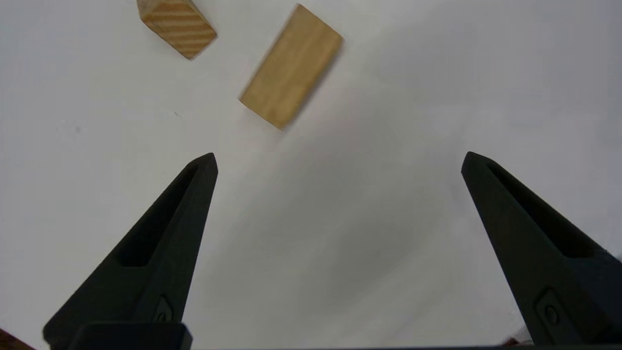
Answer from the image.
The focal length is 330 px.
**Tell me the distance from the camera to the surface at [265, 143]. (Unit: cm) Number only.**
21.8

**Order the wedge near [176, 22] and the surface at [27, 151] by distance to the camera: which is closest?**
wedge near [176, 22]

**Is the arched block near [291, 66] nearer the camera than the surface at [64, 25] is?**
Yes.

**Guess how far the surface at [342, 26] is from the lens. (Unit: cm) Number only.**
19.4

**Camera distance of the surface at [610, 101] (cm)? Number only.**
19.7

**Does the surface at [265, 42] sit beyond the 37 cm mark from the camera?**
No.

